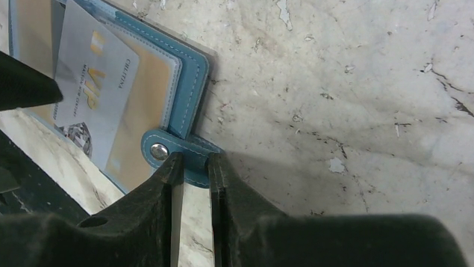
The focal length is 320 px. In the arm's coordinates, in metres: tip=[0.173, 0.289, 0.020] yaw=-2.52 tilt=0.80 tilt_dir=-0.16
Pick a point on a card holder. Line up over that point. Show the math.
Card holder: pixel (173, 69)
Spot straight below the gripper: (199, 157)
Offset right in the picture ~ -0.012 m
Offset up in the picture ~ 0.040 m
Picture right, in the arm's axes = (cos(yaw), sin(yaw)) = (cos(-2.52), sin(-2.52)) = (-0.813, -0.582)
Picture up, in the arm's axes = (-sin(yaw), cos(yaw)) = (0.582, -0.813)
Move = offset right * picture right + offset up * picture up = -0.012 * (-0.813, -0.582) + 0.040 * (0.582, -0.813) = (0.033, -0.026) m
Target = tip + move = (0.173, 0.289) + (0.033, -0.026) = (0.206, 0.263) m
Distance to move = sqrt(0.033**2 + (-0.026)**2) = 0.042 m
Already lined up (within 0.02 m)? 0.042 >= 0.02, so no
